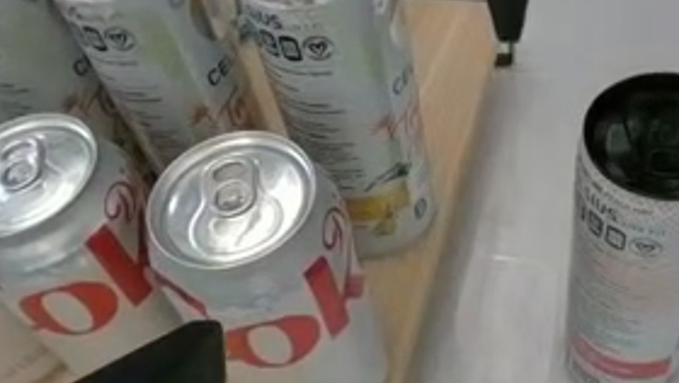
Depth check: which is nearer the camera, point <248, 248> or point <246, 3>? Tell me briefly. Weighing point <248, 248> against point <246, 3> for camera distance, the nearer is point <248, 248>.
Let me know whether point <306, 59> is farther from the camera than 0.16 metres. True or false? true
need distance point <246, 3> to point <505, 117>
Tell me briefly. Going straight from point <246, 3> to point <505, 117> covers 0.242 metres.
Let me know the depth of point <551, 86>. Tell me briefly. Measured from the camera, point <551, 86> is 0.481 metres away.
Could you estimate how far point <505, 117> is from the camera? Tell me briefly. In camera coordinates, point <505, 117> has a depth of 0.472 metres.
